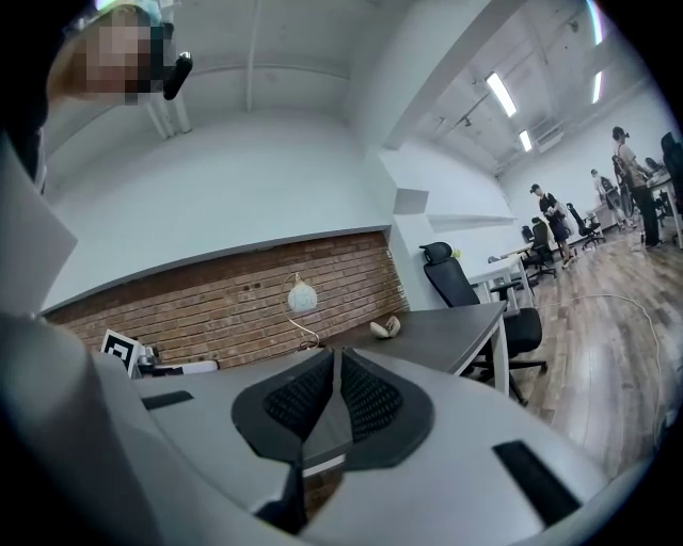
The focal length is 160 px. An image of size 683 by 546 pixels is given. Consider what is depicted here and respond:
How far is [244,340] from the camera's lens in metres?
0.83

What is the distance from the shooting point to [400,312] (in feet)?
3.49

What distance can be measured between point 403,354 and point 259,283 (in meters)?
0.90

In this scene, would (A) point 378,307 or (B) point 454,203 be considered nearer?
(A) point 378,307

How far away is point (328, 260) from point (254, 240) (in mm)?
517

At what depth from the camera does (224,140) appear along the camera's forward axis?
100.4cm

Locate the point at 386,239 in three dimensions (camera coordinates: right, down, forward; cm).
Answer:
(38.4, -25.8, 139.3)

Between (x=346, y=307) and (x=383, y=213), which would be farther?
(x=383, y=213)

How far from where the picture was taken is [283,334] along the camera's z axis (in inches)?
36.30

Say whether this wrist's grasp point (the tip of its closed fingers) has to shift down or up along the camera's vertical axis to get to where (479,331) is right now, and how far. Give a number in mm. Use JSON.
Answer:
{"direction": "down", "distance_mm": 134}

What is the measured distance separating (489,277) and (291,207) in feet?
6.47

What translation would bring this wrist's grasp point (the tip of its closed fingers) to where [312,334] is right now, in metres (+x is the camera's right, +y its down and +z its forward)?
(-0.194, 0.369, 0.872)

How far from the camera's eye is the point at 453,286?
101.2cm

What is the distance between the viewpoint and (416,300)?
120.4cm

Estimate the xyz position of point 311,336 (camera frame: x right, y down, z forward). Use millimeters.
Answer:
(-207, 435, 973)

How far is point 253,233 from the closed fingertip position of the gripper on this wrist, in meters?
1.00

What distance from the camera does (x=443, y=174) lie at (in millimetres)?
2082

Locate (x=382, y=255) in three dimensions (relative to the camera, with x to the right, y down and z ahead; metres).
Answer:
(0.332, -0.111, 1.348)

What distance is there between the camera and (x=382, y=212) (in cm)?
130.6

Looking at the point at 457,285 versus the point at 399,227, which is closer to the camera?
the point at 457,285

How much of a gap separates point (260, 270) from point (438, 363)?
1035 mm

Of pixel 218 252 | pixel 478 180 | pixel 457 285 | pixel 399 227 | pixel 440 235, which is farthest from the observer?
pixel 478 180

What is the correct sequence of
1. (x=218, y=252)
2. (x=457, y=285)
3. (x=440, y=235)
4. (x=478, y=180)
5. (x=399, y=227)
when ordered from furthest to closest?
(x=478, y=180) → (x=440, y=235) → (x=399, y=227) → (x=457, y=285) → (x=218, y=252)

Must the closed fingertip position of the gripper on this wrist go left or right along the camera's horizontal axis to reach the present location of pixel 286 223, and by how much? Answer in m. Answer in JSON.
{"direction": "left", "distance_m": 0.362}

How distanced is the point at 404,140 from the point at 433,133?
5.768ft

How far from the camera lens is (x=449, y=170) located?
7.376 ft

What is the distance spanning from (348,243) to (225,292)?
935mm
